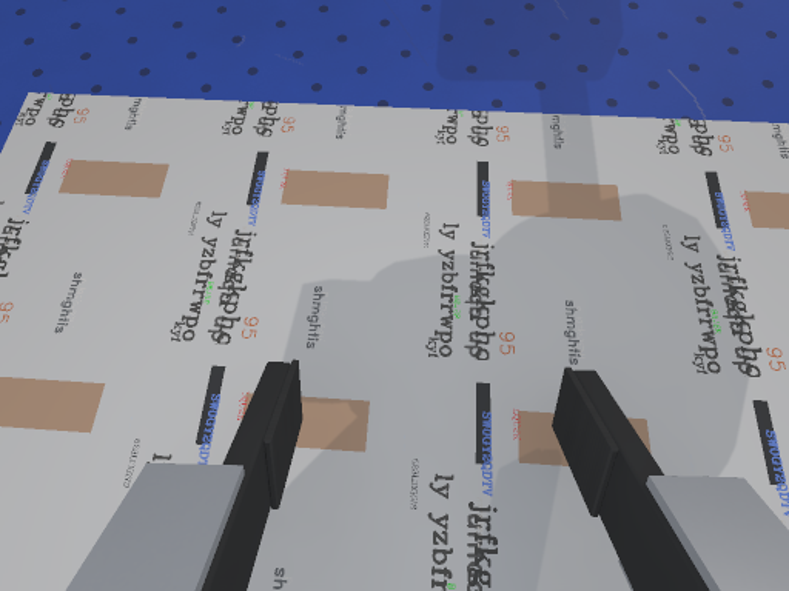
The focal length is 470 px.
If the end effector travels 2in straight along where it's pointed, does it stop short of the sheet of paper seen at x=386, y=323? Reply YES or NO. NO
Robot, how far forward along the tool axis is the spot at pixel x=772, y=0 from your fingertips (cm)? Approx. 11.5cm
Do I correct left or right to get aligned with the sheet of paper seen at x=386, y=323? Left
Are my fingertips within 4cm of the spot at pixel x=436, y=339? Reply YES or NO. YES
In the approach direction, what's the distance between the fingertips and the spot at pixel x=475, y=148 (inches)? Approx. 2.6in
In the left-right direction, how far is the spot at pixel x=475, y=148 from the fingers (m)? 0.017m right
